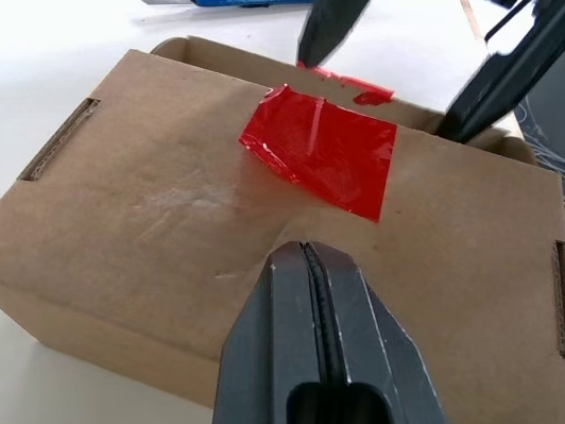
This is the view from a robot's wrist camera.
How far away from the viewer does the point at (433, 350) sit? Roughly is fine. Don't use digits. four inches
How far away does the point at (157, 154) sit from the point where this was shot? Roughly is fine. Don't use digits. five inches
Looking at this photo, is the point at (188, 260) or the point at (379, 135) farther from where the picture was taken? the point at (379, 135)
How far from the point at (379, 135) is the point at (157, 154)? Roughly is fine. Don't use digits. three inches
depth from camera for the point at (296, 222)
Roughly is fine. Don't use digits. four inches
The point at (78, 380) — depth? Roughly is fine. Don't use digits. five inches
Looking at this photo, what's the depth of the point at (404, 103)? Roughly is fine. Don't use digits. seven inches
